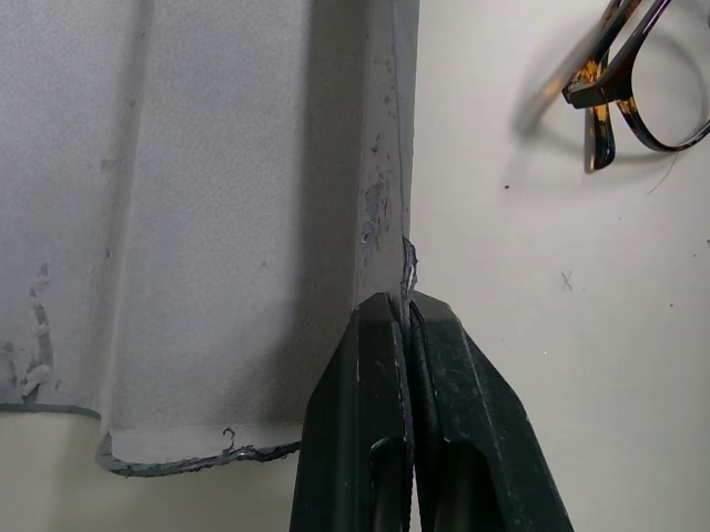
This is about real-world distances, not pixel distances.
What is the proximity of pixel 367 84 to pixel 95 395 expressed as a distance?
10.2 cm

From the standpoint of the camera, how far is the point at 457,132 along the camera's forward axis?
12.0cm

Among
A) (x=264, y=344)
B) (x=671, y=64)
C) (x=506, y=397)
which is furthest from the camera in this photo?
(x=671, y=64)

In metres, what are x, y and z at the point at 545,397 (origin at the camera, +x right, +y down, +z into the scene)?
(0.049, 0.033, 0.112)

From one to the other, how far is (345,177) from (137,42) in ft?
0.206

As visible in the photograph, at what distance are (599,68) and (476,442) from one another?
0.118 metres

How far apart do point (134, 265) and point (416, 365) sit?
73mm

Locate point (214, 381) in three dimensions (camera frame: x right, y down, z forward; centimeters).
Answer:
(-3.3, 2.7, 10.2)

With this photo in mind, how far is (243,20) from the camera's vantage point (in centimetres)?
11.6

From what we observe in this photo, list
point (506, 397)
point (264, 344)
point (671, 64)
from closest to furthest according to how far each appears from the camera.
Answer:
point (506, 397), point (264, 344), point (671, 64)

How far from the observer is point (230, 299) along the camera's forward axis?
4.17 inches

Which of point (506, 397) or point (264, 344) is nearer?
point (506, 397)

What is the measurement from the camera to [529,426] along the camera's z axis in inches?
2.44

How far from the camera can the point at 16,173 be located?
3.99 inches

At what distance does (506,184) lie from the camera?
0.393 feet

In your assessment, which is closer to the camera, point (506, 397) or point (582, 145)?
point (506, 397)

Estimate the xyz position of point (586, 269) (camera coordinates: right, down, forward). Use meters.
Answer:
(0.063, 0.000, 0.119)

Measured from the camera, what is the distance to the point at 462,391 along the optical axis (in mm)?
64

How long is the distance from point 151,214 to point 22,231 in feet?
0.097

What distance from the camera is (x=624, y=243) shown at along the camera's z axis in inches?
4.79

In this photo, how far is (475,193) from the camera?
0.387ft

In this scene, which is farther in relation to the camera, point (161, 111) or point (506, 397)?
point (161, 111)
